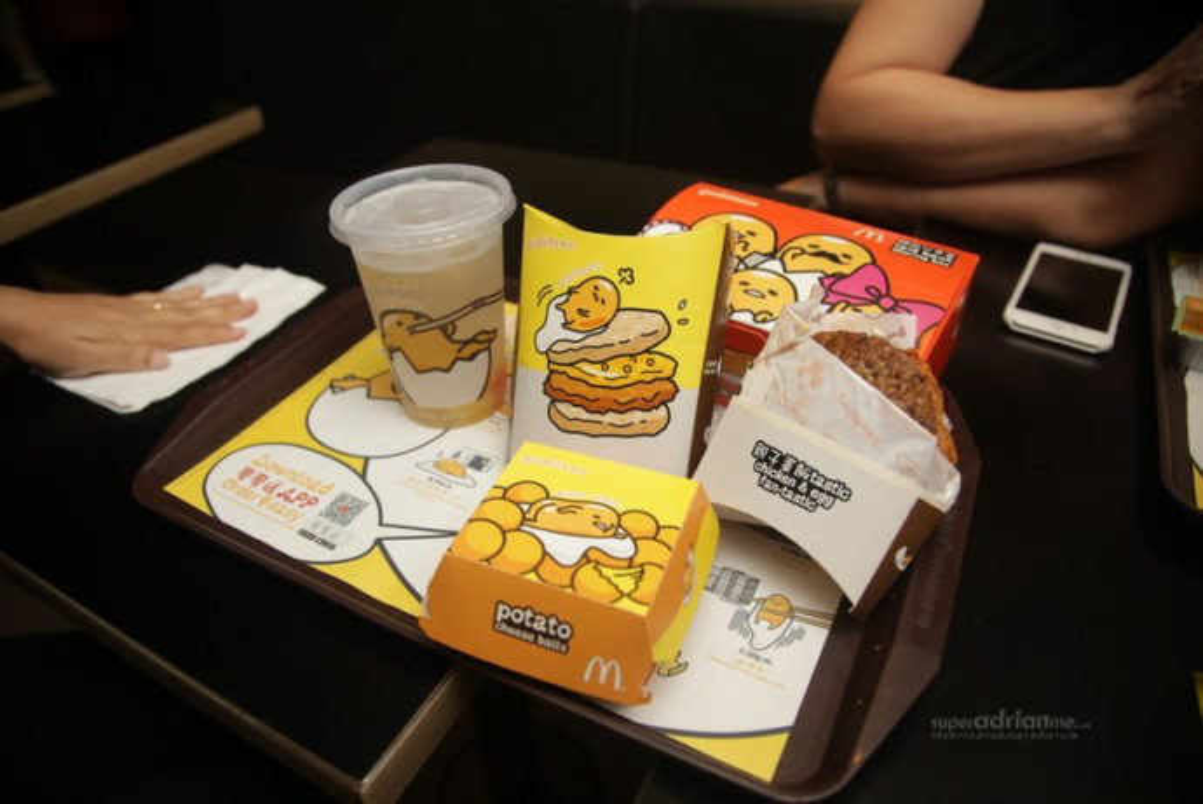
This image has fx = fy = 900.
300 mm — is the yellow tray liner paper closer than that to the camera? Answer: No.
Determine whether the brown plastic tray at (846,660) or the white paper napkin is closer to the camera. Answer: The brown plastic tray.
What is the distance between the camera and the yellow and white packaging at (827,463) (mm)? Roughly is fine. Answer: 378 mm.
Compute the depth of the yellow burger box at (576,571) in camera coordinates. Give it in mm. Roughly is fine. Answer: 353 mm.
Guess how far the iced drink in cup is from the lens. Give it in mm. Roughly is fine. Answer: 450 mm.
